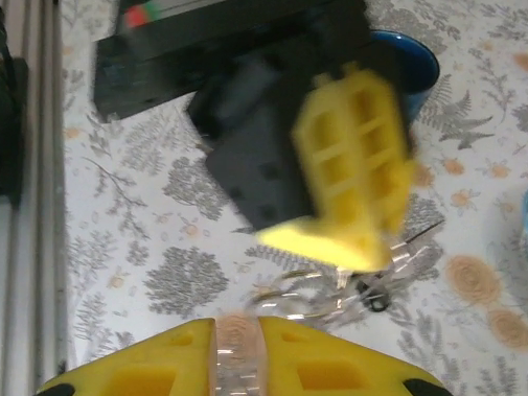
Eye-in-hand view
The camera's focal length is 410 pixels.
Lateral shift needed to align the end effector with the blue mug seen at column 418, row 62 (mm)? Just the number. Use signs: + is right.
+169

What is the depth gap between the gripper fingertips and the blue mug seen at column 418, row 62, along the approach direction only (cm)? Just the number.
30.5

